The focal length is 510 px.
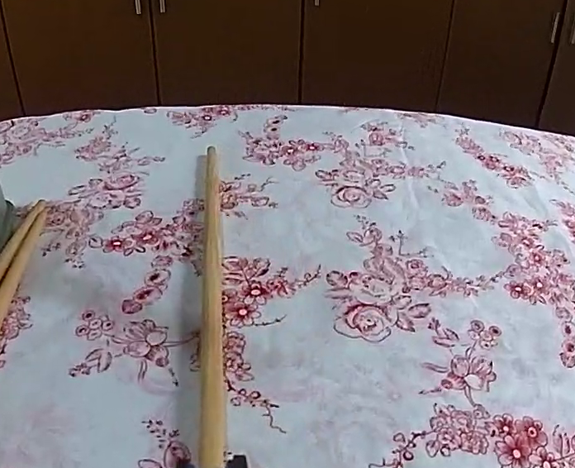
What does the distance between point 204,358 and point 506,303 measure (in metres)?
0.12

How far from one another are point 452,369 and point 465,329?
0.02 metres

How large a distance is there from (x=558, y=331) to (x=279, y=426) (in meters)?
0.12

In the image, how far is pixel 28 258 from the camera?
18.4cm

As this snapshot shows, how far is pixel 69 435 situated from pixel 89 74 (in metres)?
1.29

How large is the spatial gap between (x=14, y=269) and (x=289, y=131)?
0.545 feet

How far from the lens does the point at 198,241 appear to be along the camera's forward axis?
200mm

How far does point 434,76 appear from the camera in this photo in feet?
4.60

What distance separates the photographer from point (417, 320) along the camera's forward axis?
175 mm

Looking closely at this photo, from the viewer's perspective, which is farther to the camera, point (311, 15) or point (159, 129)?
point (311, 15)

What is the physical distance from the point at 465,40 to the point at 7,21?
1.22 meters

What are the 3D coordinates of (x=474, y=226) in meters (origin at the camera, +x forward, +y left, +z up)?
(0.228, -0.088, 0.007)

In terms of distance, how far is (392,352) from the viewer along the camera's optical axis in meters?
0.16

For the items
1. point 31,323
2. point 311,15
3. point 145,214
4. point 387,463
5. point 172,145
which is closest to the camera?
point 387,463

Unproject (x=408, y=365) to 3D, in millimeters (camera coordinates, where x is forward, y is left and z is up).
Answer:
(158, -40, -41)

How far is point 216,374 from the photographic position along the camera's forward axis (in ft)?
0.47

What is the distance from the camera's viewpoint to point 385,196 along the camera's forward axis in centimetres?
24.0

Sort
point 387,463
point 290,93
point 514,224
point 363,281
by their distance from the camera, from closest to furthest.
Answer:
1. point 387,463
2. point 363,281
3. point 514,224
4. point 290,93

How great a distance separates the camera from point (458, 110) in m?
1.48

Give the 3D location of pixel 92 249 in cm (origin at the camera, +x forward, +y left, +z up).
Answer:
(19.2, 7.7, -0.4)

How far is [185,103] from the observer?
134.4 cm

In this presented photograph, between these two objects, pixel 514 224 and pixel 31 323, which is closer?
pixel 31 323

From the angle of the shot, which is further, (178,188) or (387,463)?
(178,188)
